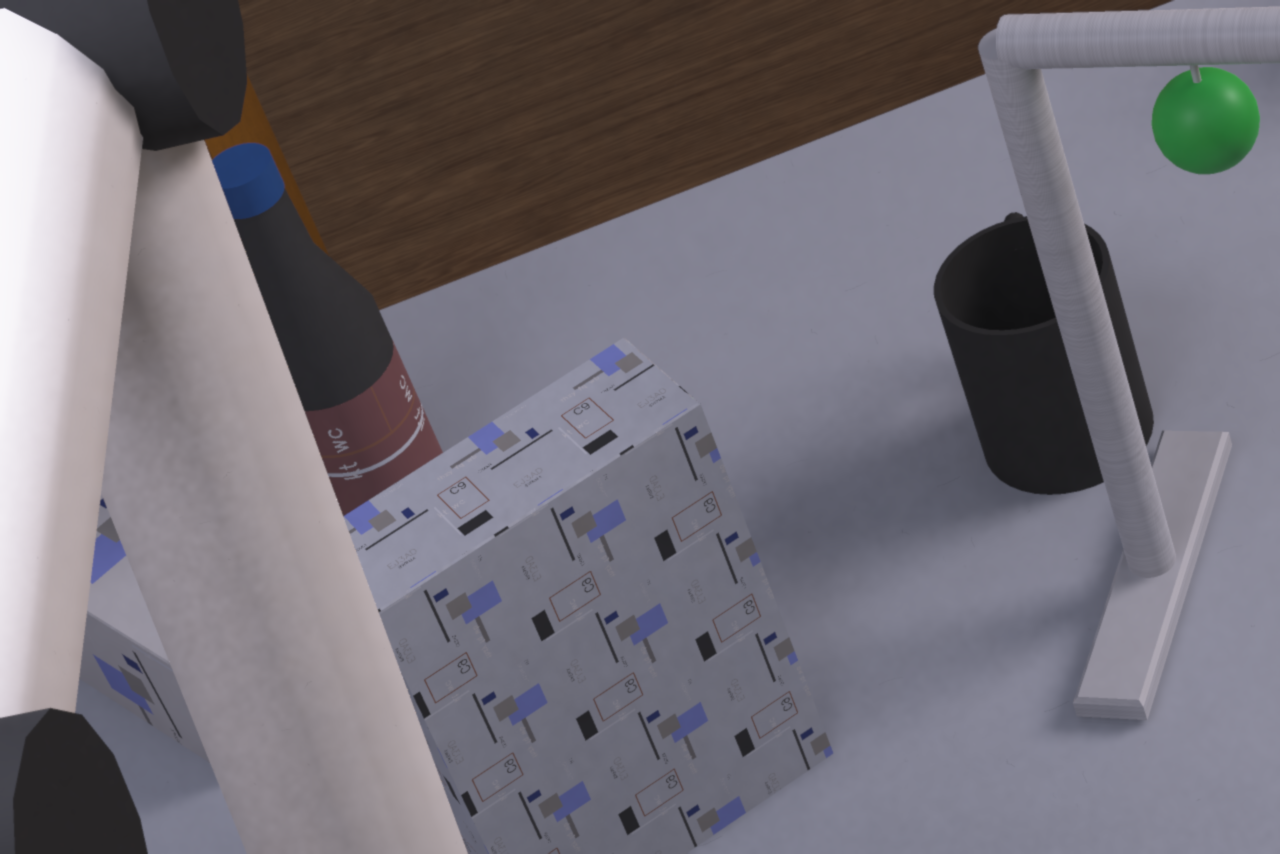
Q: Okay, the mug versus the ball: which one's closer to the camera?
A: ball
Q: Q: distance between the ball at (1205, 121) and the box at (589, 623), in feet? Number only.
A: 1.0
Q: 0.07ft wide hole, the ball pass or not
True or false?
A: false
